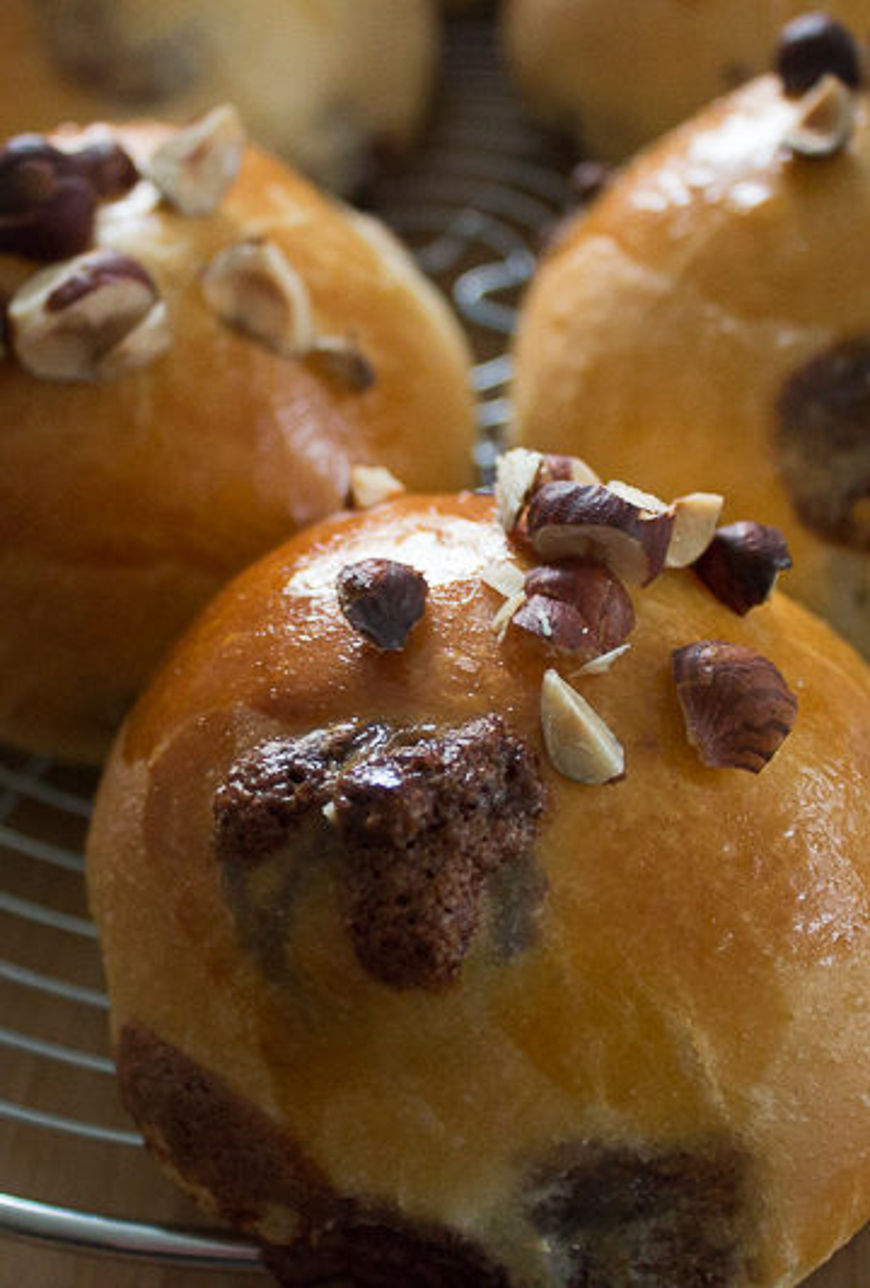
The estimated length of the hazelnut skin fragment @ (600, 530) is 1.2cm.
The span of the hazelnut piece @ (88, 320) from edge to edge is 1.2cm.
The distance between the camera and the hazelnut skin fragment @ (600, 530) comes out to 19.2cm.
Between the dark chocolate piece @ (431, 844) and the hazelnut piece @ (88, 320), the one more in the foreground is the dark chocolate piece.
